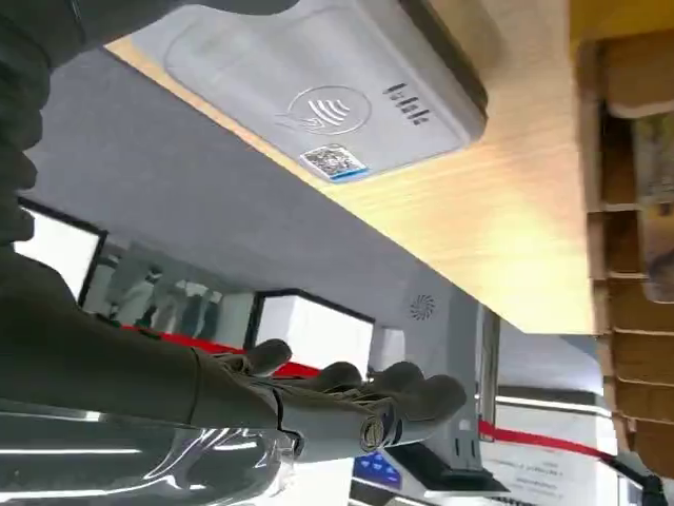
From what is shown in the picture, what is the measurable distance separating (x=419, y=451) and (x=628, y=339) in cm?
125.2

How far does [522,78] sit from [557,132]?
1.62 inches

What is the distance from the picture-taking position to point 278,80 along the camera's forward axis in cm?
16.1

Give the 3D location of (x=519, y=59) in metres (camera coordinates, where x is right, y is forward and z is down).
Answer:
(0.070, 0.174, -0.074)

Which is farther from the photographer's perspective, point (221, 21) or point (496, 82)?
point (496, 82)

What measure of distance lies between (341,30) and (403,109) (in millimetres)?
41

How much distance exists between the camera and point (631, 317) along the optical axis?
157 millimetres

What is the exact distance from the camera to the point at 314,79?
0.158 meters

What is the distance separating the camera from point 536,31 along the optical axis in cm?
16.1

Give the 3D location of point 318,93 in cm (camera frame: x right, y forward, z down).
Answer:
(-0.7, 16.5, -5.7)

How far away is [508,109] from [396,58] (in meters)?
0.080

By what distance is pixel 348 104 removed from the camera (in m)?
0.168

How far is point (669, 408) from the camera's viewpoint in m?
0.176

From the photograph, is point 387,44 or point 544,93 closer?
point 387,44

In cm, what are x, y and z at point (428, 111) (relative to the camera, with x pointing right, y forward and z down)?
(3.3, 16.6, -5.2)

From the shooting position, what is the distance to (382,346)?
14.706 ft

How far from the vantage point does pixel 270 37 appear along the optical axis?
0.143 metres

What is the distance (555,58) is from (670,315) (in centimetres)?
10.1

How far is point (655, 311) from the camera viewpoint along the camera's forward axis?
0.152m

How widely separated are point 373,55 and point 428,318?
1.394 metres
